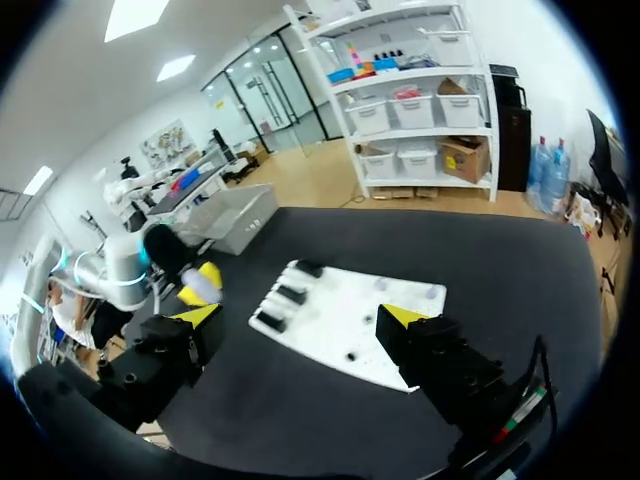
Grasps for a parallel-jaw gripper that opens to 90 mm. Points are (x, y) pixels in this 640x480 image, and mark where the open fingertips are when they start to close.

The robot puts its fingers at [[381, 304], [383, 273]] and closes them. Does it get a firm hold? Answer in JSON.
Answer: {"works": true}

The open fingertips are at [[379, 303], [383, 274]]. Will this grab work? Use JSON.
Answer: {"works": true}

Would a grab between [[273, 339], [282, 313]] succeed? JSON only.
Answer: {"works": true}

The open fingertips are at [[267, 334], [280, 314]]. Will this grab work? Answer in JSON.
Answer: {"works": true}

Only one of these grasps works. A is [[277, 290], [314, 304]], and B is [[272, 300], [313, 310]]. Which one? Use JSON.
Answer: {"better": "A", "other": "slips"}

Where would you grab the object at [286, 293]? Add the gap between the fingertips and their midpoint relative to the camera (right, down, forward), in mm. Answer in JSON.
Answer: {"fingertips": [[288, 307], [300, 288]], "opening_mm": 41, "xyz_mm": [-22, 111, 353]}

